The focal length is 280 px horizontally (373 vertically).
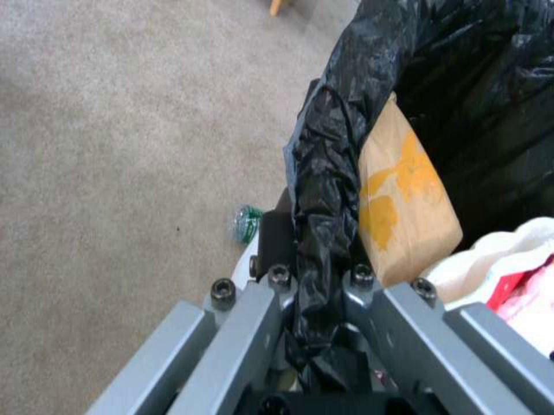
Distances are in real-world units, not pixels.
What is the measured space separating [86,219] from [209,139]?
0.30 meters

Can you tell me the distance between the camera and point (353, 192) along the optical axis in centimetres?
9.7

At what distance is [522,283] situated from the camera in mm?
153

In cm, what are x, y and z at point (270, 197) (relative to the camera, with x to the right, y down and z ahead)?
(-1.3, -1.7, 69.9)

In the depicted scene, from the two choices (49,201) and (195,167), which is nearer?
(49,201)

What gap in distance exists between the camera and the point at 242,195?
0.67 meters

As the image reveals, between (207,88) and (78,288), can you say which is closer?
(78,288)

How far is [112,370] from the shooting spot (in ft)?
1.35

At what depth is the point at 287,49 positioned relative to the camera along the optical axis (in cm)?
108.7

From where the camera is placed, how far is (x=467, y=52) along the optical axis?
15.4 centimetres

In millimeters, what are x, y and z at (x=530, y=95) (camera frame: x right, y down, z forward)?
(141, -46, 155)

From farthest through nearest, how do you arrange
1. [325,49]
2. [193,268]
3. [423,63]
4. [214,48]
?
[325,49] → [214,48] → [193,268] → [423,63]

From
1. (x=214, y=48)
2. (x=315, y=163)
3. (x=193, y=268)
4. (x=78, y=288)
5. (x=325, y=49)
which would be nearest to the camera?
(x=315, y=163)

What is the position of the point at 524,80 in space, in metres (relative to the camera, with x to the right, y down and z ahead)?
(0.136, -0.052, 0.153)

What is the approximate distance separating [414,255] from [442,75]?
0.09 meters

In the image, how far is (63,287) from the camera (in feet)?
1.41

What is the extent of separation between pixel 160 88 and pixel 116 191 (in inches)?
10.39

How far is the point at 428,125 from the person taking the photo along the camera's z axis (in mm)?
184

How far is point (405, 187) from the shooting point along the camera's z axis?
0.14 metres

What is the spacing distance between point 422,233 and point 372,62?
0.230ft

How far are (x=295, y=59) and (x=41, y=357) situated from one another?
99.0 centimetres

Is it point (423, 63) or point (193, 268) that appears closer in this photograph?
point (423, 63)

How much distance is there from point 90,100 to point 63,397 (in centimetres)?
43.9
